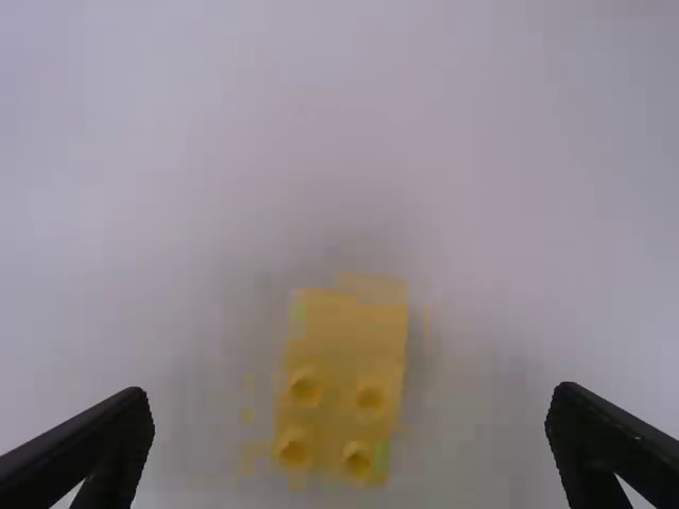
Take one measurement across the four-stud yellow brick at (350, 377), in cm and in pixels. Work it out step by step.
Physical span ≈ 3.2 cm
Edge pixels: (282, 370), (403, 384)
Span in the image = √((403 − 282)² + (384 − 370)²) = 122 px
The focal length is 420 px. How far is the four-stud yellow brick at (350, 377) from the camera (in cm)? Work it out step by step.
Depth = focal length × physical span ÷ span in the image = 420 × 3.2 ÷ 122 = 11.0 cm
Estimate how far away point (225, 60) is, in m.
0.129
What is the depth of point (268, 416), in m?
0.131
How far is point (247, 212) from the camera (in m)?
0.130
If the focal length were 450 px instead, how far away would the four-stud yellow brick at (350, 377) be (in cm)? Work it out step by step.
Depth = focal length × physical span ÷ span in the image = 450 × 3.2 ÷ 122 = 11.8 cm
